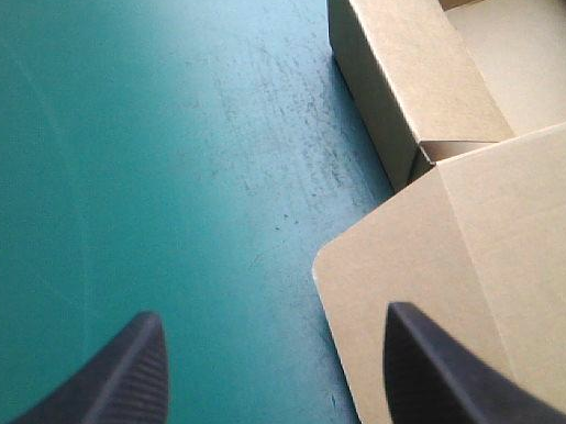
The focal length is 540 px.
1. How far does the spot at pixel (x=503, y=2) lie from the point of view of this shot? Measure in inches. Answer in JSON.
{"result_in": 20.4}
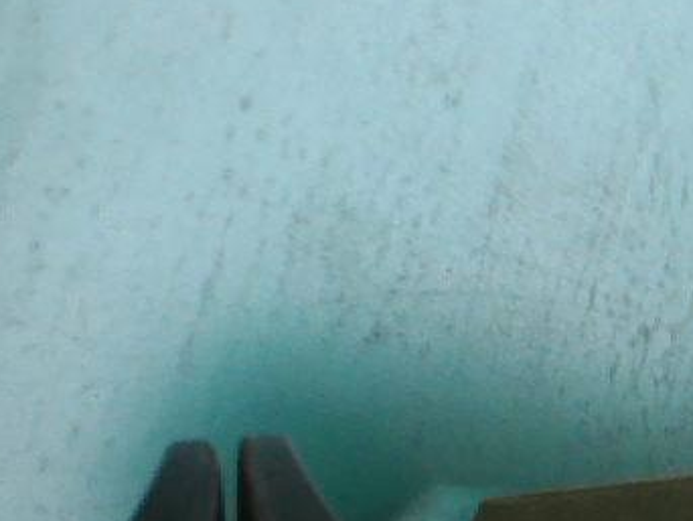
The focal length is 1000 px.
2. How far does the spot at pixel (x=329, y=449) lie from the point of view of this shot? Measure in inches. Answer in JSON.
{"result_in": 11.5}
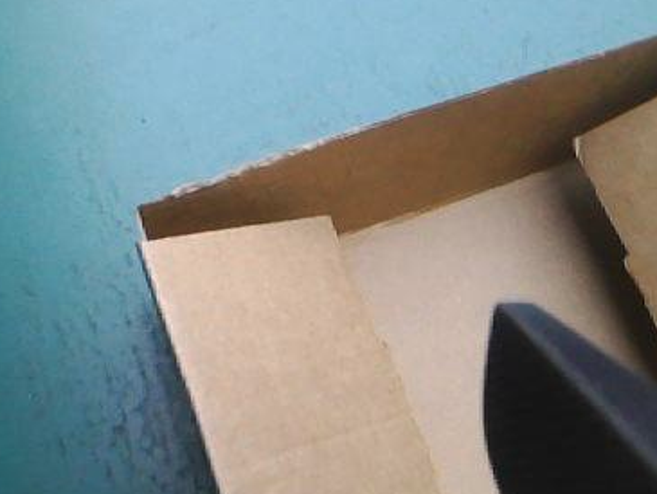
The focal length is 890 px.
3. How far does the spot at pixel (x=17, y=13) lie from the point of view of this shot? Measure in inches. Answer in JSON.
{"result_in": 18.8}
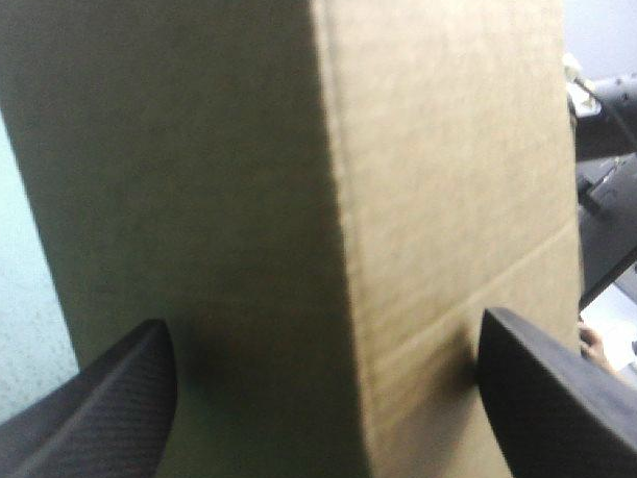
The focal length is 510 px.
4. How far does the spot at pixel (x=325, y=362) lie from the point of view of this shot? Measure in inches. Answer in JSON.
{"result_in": 3.8}
